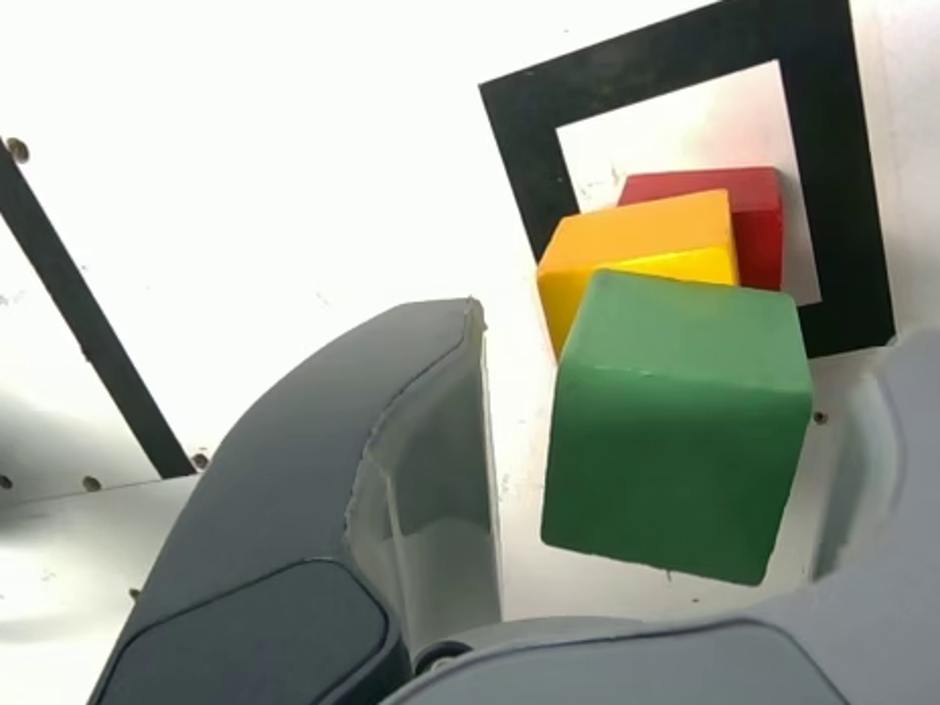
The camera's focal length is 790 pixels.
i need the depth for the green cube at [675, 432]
Around 5.0 in.
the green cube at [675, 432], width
Around 1.5 in.
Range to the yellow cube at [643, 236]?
Around 6.7 in.
